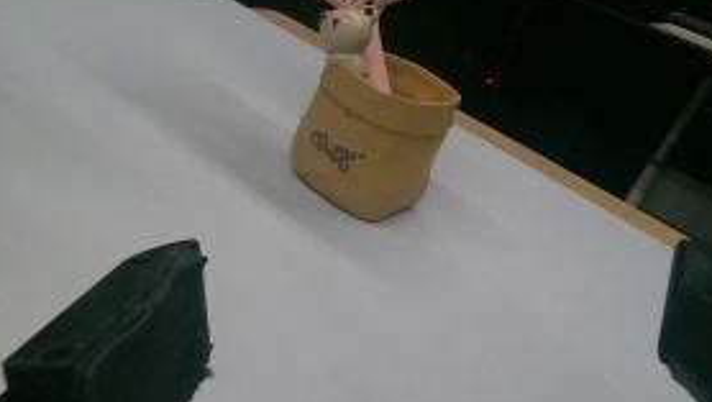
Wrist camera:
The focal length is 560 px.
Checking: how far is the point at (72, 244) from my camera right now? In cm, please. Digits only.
24.5
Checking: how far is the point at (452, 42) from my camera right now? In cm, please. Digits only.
190.0
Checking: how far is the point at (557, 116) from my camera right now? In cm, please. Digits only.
179.7
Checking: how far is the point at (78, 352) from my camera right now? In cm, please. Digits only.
6.2
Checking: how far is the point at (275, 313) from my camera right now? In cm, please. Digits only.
24.1
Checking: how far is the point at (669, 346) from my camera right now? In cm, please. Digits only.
8.6
